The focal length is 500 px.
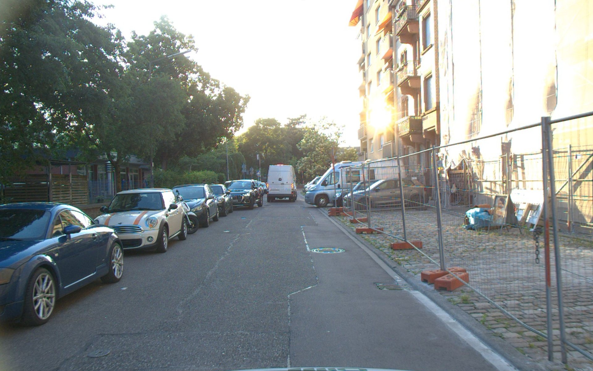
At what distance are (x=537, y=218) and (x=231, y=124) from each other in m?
29.6

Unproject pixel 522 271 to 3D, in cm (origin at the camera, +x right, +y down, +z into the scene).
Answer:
(352, 135, 794)

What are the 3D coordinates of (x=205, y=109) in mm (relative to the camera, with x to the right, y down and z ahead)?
(-7264, -5234, 37807)

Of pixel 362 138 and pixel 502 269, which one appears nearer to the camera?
pixel 502 269

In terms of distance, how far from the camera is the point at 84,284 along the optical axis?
6697 millimetres

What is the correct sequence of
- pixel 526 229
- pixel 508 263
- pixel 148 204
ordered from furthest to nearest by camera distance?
pixel 148 204, pixel 526 229, pixel 508 263

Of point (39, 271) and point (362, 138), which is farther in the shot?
point (362, 138)

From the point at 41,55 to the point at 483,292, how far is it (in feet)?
32.5

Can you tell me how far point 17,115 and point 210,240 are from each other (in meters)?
6.47

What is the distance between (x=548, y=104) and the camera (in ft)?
52.7

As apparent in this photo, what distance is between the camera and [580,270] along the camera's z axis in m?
7.82

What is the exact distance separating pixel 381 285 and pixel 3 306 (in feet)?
16.7

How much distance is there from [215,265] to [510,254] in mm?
5693

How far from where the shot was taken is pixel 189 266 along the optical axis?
937 centimetres

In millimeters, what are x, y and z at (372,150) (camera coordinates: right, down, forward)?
(7344, -3210, 51774)

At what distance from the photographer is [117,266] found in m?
8.04

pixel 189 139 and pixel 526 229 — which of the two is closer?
pixel 526 229

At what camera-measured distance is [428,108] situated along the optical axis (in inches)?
1148

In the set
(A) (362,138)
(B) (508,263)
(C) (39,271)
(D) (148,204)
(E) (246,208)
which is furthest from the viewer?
(A) (362,138)

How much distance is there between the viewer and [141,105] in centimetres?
2359

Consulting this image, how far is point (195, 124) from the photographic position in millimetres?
34373

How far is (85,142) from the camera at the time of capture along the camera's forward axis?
2300cm

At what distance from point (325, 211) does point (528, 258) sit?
16.7 m
